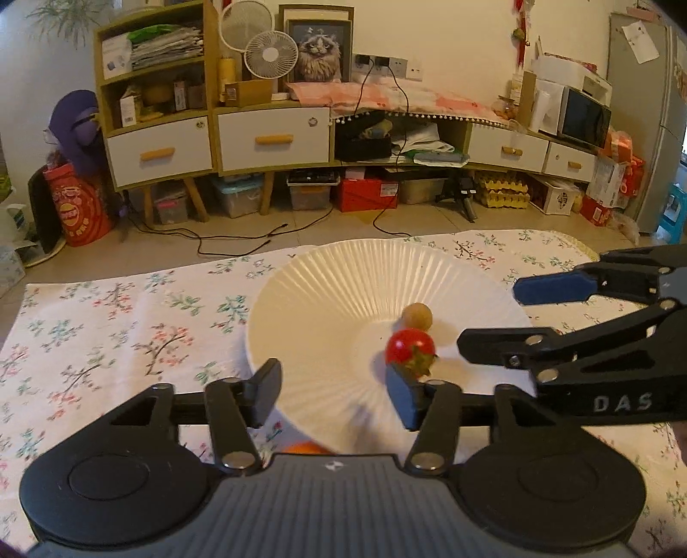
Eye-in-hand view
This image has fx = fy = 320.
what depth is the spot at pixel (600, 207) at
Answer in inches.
Around 50 inches.

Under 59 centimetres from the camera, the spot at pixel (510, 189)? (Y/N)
N

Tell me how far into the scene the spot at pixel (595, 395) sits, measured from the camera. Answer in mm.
Approximately 69 millimetres.

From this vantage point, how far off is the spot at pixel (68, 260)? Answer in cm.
Approximately 91 centimetres.

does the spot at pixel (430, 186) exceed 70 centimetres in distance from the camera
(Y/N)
Y

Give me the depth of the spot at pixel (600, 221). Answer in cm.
The spot at pixel (600, 221) sits about 131 centimetres away.

